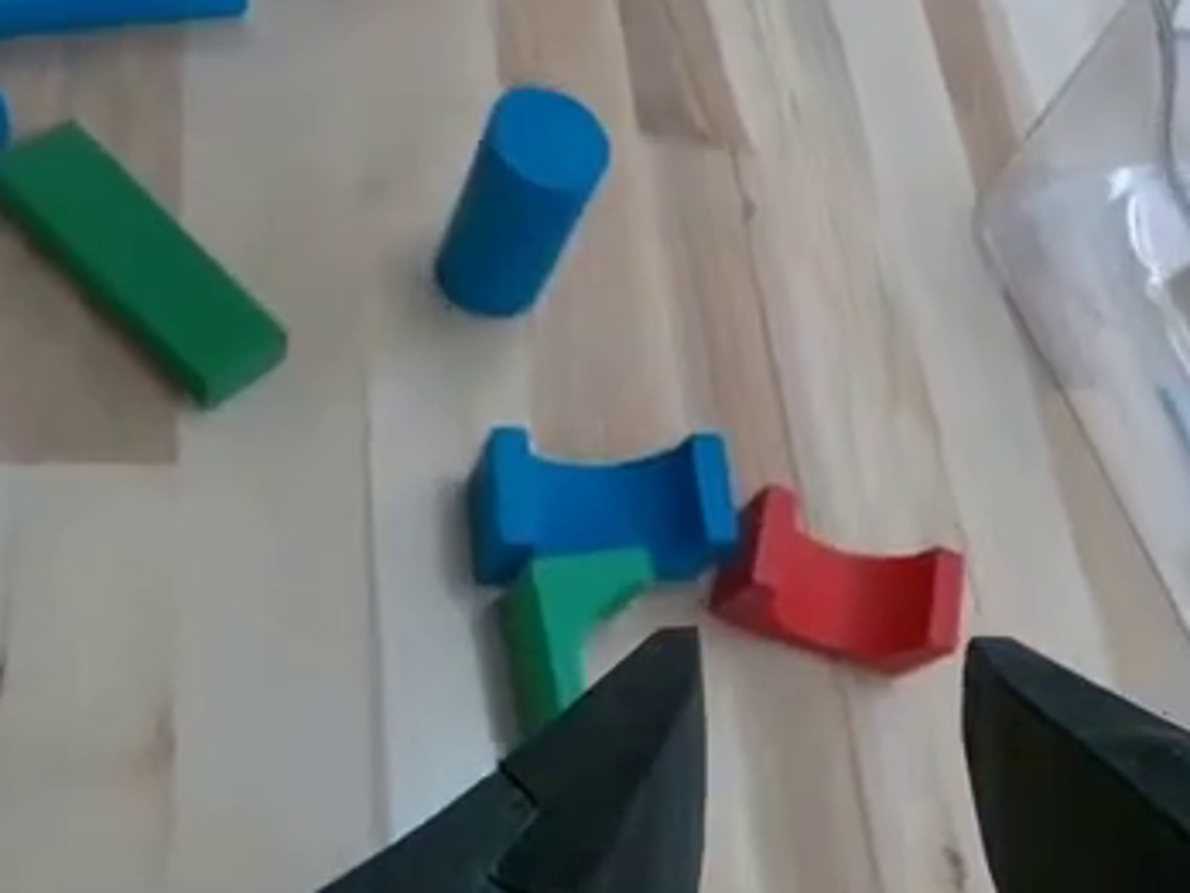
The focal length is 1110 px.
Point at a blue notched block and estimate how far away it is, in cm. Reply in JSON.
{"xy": [545, 504], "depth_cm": 27.7}
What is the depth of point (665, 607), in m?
0.294
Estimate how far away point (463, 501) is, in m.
0.283
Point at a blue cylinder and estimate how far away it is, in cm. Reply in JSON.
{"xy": [545, 145], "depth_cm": 25.9}
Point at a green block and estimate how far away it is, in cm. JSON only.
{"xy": [66, 193], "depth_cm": 25.6}
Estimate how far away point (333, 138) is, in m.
0.308
